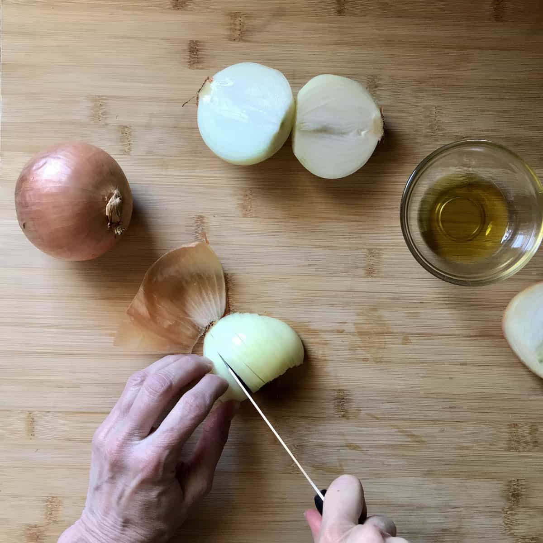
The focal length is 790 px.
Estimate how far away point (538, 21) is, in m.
0.59
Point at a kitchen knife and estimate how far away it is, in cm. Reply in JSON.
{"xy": [279, 438], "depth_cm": 55.6}
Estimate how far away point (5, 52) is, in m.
0.59
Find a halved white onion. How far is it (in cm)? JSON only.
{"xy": [335, 126], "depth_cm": 57.3}
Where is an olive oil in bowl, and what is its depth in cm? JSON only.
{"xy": [464, 218], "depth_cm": 58.4}
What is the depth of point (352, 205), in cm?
59.6
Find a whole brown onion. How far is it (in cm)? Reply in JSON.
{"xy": [73, 201], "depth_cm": 54.5}
